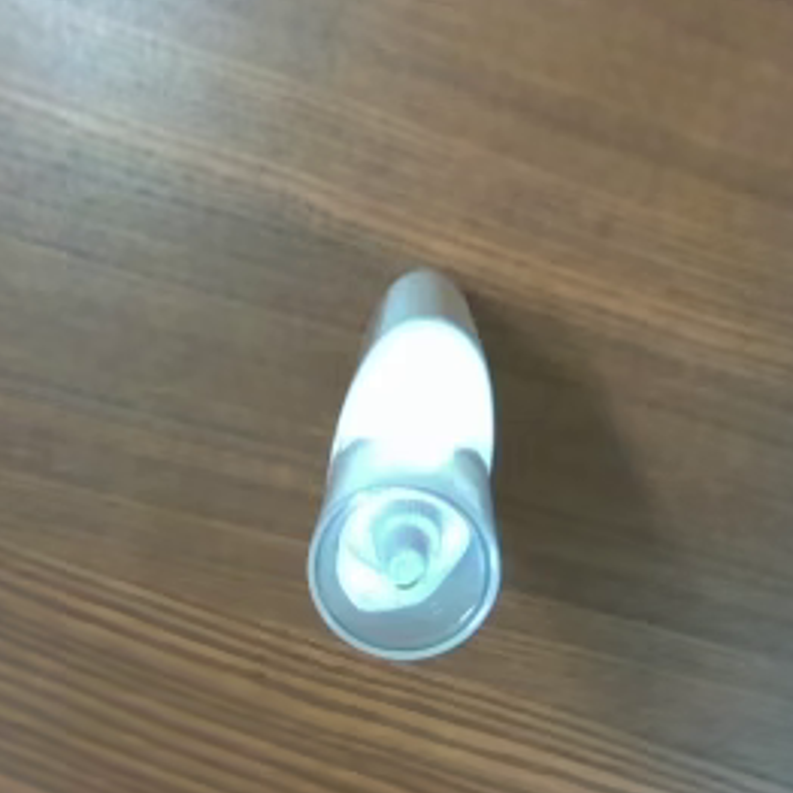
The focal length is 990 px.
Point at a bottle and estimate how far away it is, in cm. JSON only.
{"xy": [404, 561], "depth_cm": 15.8}
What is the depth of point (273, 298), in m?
0.29
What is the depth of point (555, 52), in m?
0.27
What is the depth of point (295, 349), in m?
0.29
